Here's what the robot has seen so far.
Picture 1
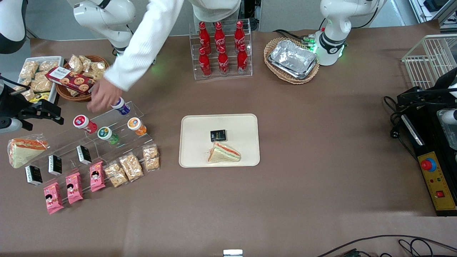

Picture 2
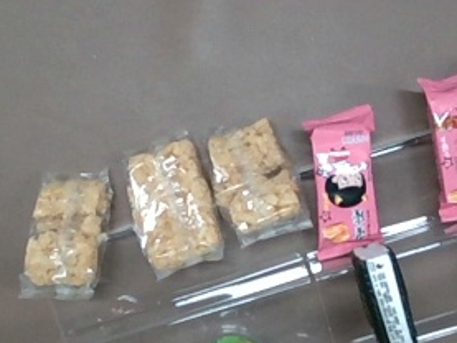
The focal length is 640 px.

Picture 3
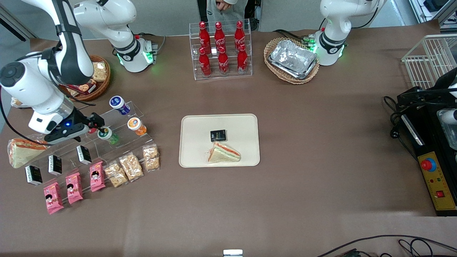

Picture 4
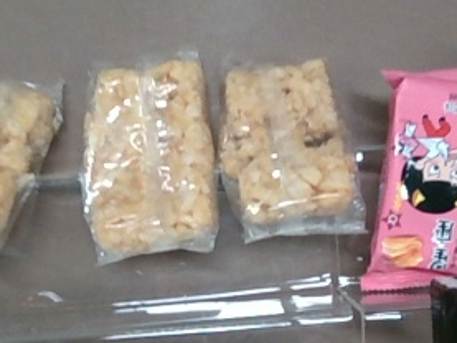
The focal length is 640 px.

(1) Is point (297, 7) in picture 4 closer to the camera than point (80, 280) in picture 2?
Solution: yep
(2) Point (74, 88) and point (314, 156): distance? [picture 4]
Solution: 0.152 m
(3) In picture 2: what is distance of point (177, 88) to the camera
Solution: 0.596 m
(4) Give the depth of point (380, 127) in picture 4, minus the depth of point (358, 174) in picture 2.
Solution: -0.129 m
